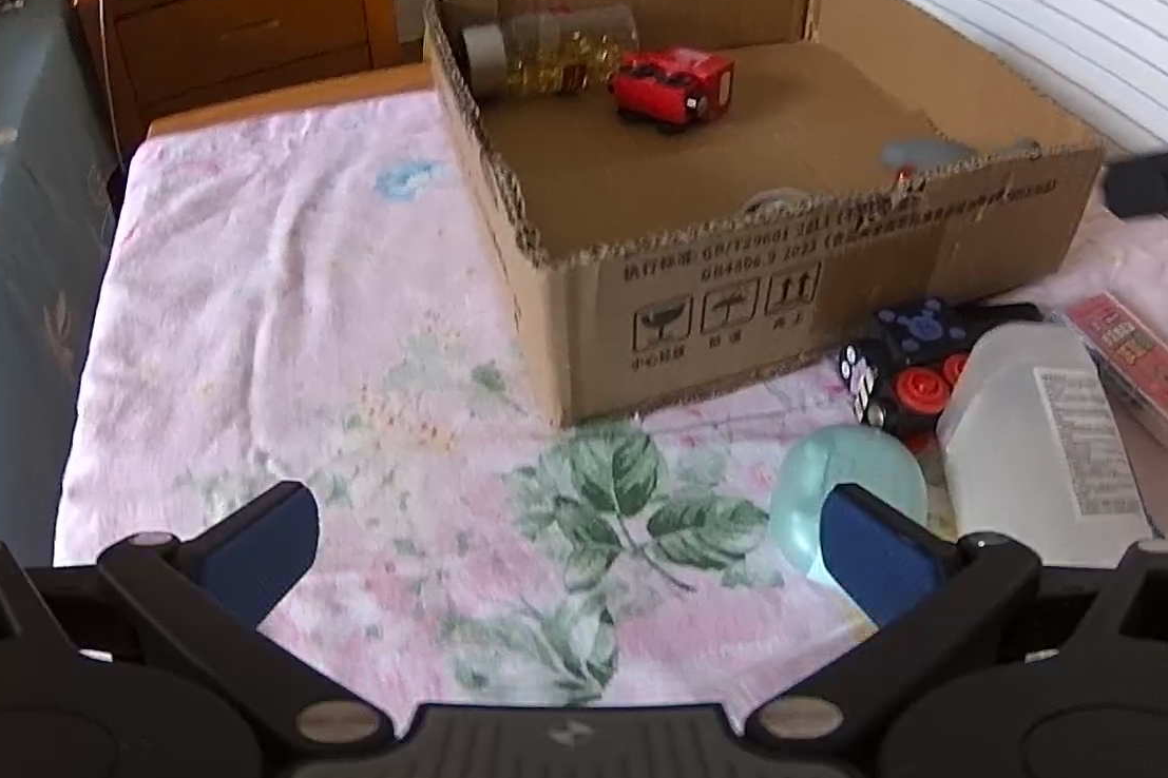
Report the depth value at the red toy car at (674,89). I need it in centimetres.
about 37.7 centimetres
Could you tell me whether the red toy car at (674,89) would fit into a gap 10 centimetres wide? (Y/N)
Y
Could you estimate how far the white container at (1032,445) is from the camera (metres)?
about 0.194 metres
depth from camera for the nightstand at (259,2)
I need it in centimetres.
about 102.7 centimetres
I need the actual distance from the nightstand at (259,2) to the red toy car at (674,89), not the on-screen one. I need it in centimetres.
about 88.9 centimetres
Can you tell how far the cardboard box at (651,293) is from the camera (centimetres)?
about 23.9 centimetres
